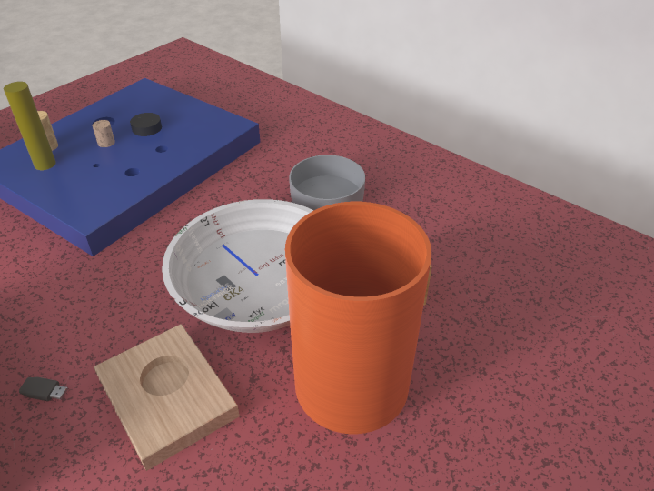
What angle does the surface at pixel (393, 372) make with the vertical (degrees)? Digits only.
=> 0
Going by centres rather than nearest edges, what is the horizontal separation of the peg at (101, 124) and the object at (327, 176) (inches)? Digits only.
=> 8
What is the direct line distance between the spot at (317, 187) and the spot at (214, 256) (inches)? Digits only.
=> 5
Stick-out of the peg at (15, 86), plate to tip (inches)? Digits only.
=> 3
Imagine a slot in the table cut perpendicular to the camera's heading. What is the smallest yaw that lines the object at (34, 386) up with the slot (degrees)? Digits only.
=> 12
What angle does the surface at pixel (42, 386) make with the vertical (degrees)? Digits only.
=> 90
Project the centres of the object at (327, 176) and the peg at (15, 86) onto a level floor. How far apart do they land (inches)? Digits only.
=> 9
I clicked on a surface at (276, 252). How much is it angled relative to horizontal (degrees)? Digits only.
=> 0
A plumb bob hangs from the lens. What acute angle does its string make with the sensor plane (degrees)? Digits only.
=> 42
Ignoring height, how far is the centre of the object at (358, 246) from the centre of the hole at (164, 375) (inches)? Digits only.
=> 4
